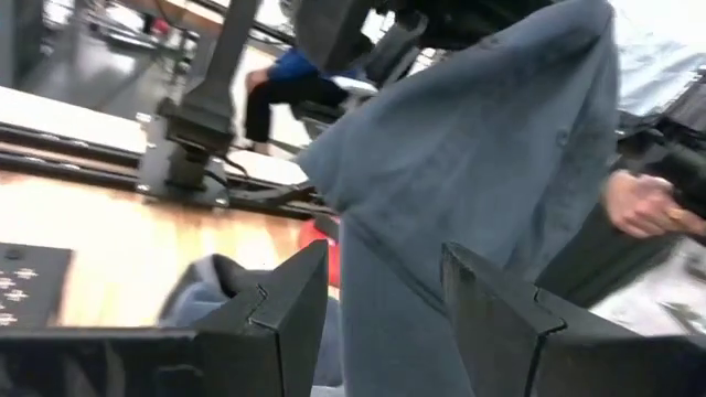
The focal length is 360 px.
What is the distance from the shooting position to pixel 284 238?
60.1cm

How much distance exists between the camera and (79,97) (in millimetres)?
1675

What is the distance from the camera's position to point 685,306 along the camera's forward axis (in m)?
0.635

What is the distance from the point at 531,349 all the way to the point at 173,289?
0.428 meters

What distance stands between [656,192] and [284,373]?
2.241ft

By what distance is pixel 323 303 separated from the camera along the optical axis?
0.093 m

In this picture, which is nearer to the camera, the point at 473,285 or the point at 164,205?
the point at 473,285

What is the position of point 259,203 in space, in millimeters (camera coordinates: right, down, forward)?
(-162, 3, 606)

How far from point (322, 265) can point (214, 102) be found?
453mm

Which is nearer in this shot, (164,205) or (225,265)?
(225,265)

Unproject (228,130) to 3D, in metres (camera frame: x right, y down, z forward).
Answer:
(-0.174, -0.097, 0.490)

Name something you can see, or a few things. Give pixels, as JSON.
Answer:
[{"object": "hat", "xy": [474, 143]}]

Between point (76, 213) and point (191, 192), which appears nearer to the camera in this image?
point (76, 213)

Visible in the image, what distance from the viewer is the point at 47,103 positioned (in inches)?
21.95

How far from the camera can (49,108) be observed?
0.550 meters

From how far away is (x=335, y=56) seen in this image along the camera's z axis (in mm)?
132

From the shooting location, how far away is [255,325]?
0.059 m

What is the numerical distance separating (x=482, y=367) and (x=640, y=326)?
28.60 inches
